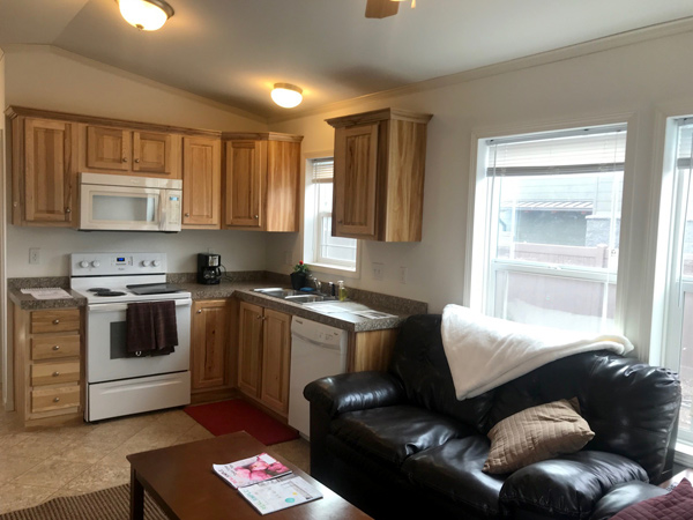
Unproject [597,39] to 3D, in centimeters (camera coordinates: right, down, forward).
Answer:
(118, -104, 266)

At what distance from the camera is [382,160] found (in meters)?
3.52

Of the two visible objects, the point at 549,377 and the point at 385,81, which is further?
the point at 385,81

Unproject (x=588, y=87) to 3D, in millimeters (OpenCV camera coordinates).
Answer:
(1184, -845, 2760)

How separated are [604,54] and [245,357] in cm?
320

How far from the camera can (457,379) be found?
288 cm

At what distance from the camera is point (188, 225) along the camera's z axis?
14.9ft

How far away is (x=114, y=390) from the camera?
394 centimetres

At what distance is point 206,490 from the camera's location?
6.66 feet

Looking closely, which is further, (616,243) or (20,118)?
(20,118)

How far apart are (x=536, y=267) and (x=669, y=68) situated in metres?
1.16

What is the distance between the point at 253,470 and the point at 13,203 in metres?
2.89

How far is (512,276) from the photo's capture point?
3.30 metres

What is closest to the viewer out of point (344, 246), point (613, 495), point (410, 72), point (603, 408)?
point (613, 495)

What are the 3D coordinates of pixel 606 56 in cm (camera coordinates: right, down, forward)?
(124, -97, 268)

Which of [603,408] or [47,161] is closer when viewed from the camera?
[603,408]

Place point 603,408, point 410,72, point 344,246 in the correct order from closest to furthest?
point 603,408
point 410,72
point 344,246

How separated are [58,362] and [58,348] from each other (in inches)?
3.8

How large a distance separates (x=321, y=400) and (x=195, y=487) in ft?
3.21

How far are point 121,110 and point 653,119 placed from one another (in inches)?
147

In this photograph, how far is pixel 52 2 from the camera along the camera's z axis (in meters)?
3.22

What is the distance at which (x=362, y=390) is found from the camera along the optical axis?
3.01 m

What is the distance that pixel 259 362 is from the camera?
167 inches
